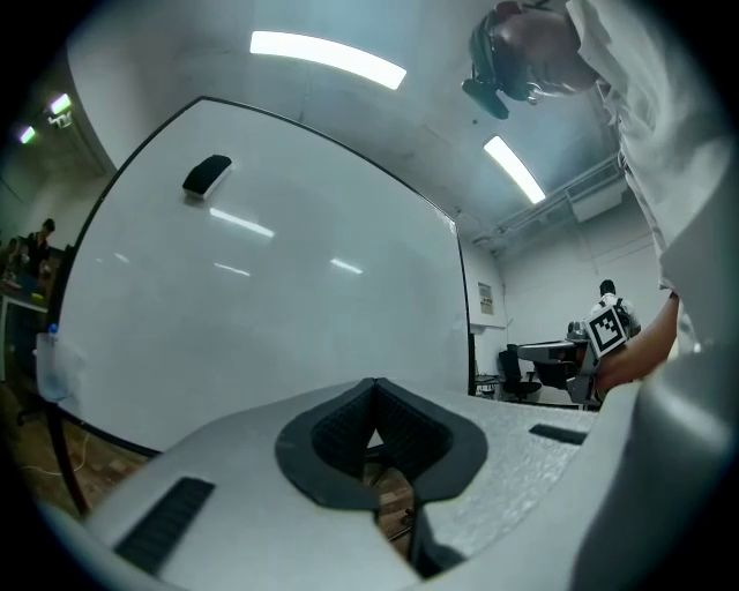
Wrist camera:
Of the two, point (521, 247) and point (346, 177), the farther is point (521, 247).
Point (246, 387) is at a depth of 248 millimetres.
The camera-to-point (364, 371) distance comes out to 387 millimetres.
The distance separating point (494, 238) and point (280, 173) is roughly 3953 millimetres.
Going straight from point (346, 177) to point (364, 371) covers 563 millimetres.
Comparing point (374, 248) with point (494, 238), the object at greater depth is point (494, 238).
